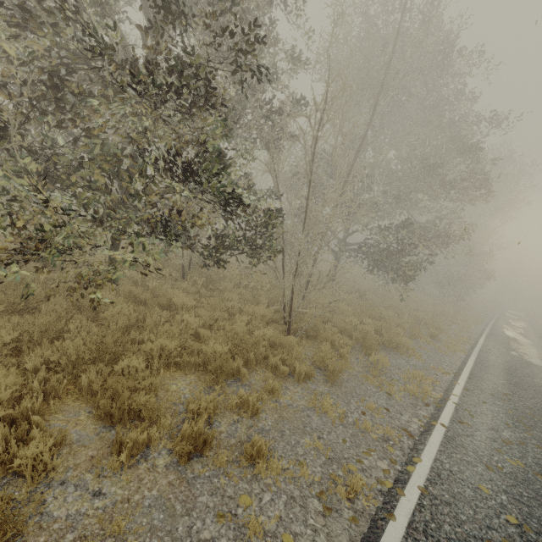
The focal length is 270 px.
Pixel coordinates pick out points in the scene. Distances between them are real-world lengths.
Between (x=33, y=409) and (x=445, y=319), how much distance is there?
21.5 meters

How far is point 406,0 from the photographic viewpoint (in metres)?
10.4

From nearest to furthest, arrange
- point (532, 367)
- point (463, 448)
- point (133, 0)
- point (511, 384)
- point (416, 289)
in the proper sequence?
point (463, 448) < point (133, 0) < point (511, 384) < point (532, 367) < point (416, 289)

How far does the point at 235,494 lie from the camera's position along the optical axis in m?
3.24

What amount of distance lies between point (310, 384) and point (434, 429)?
102 inches

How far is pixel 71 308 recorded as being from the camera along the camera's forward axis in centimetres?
634

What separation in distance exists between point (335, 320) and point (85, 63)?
10.7 m

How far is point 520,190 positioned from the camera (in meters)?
28.3

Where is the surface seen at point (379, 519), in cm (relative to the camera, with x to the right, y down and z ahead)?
(135, 307, 335)

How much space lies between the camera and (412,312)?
17.0 m

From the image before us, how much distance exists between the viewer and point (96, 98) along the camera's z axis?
4883 mm

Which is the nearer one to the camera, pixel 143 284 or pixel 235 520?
pixel 235 520

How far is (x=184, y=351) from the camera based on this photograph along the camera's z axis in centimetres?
631

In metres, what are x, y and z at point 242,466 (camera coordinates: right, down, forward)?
(-0.38, 2.60, 3.62)

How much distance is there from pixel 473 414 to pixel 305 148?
8211 mm

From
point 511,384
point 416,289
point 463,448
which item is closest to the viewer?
point 463,448

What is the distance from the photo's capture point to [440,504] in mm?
3717

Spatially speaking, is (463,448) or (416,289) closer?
(463,448)

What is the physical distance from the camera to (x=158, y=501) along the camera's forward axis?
9.64ft

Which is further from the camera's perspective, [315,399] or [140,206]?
[140,206]

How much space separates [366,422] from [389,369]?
3.48 m

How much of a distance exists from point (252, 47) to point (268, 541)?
6430mm

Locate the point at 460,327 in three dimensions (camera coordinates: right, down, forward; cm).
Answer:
(1236, 368, 1770)
